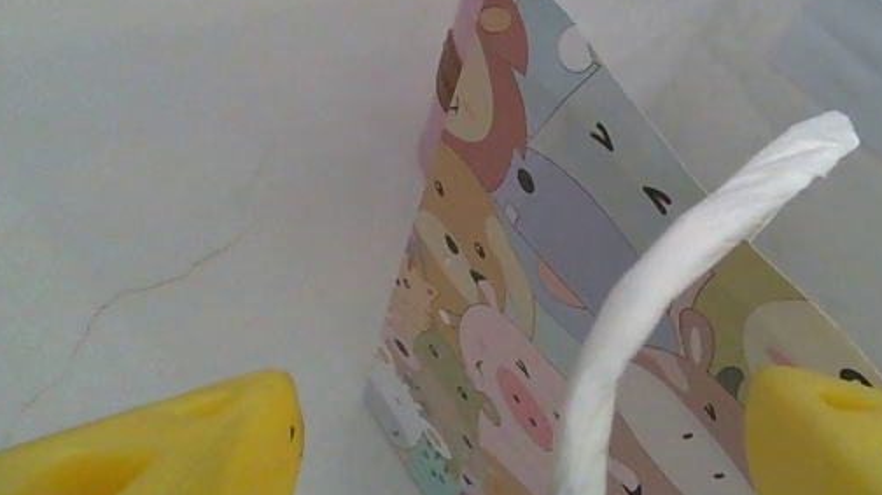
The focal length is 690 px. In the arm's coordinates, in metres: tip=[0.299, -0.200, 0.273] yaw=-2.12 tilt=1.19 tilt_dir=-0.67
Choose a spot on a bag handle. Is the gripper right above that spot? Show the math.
Bag handle: at (734, 214)
Where the gripper would land: (523, 403)
Offset right in the image ≈ 0.011 m
Offset up in the image ≈ 0.005 m
Image right, in the arm's axes = (cos(yaw), sin(yaw)) = (cos(-2.12), sin(-2.12)) = (-0.522, -0.853)
Image up, in the arm's axes = (-sin(yaw), cos(yaw)) = (0.853, -0.522)
Move = offset right × image right + offset up × image up = 0.011 × (-0.522, -0.853) + 0.005 × (0.853, -0.522) = (-0.001, -0.012) m
Target = tip + move = (0.299, -0.200) + (-0.001, -0.012) = (0.298, -0.212) m
Distance to move = √((-0.001)² + (-0.012)²) = 0.012 m
Lined up (within 0.02 m)? 0.012 < 0.02, so yes
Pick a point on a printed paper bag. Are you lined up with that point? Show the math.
Printed paper bag: at (555, 182)
Where the gripper would land: (523, 403)
Offset right in the image ≈ 0.014 m
Offset up in the image ≈ 0.056 m
Image right, in the arm's axes = (cos(yaw), sin(yaw)) = (cos(-2.12), sin(-2.12)) = (-0.522, -0.853)
Image up, in the arm's axes = (-sin(yaw), cos(yaw)) = (0.853, -0.522)
Move = offset right × image right + offset up × image up = 0.014 × (-0.522, -0.853) + 0.056 × (0.853, -0.522) = (0.040, -0.041) m
Target = tip + move = (0.299, -0.200) + (0.040, -0.041) = (0.339, -0.241) m
Distance to move = √(0.040² + (-0.041)²) = 0.057 m
Lined up (within 0.02 m)? 0.057 ≥ 0.02, so no
